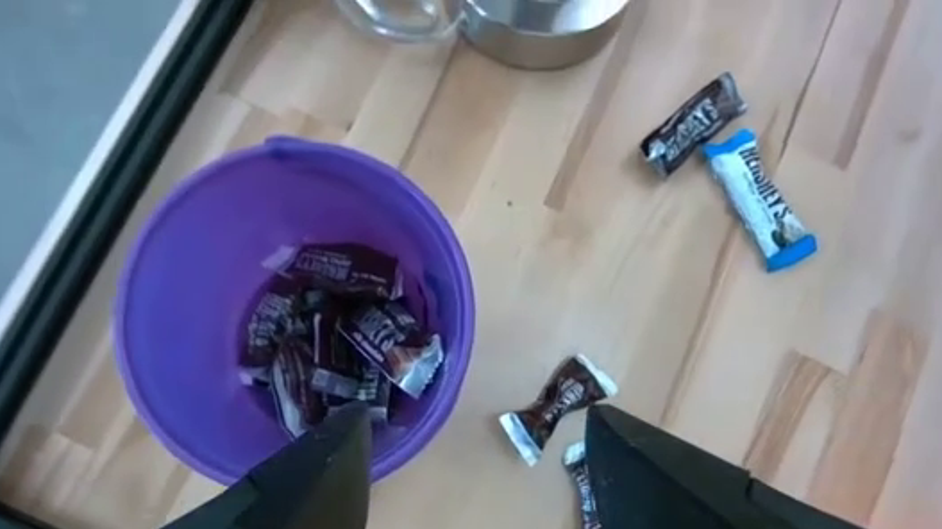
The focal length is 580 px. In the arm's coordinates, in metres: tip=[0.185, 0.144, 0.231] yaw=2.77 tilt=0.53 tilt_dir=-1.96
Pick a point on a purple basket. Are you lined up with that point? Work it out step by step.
Purple basket: at (290, 304)
Spot straight below the gripper: (444, 432)
Gap right in the image ≈ -0.087 m
Gap up in the image ≈ 0.071 m
Image right, in the arm's axes = (cos(yaw), sin(yaw)) = (cos(2.77), sin(2.77)) = (-0.932, 0.363)
Image up, in the arm's axes = (-sin(yaw), cos(yaw)) = (-0.363, -0.932)
Move = gap right · image right + gap up · image up = -0.087 · (-0.932, 0.363) + 0.071 · (-0.363, -0.932) = (0.055, -0.098) m
Goal = tip + move = (0.185, 0.144) + (0.055, -0.098) = (0.240, 0.046) m
Distance to move = √(0.055² + (-0.098)²) = 0.112 m
Lined up (within 0.02 m)? 0.112 ≥ 0.02, so no
